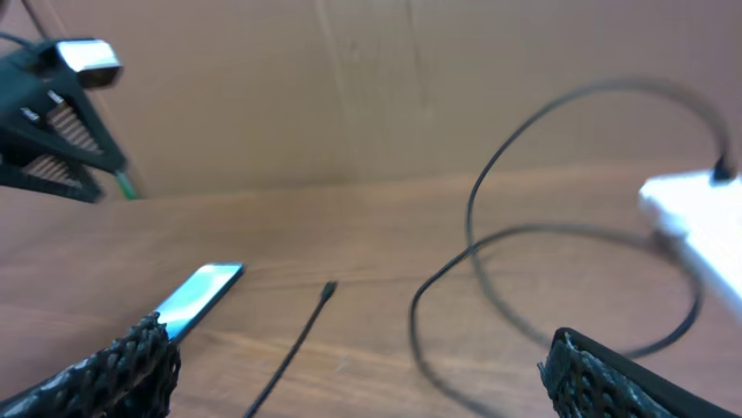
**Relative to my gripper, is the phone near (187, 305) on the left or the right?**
It's left for the phone near (187, 305).

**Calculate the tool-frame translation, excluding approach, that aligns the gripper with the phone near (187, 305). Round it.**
Move the gripper 22cm to the left and 22cm down.

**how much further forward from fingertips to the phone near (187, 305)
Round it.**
29cm.

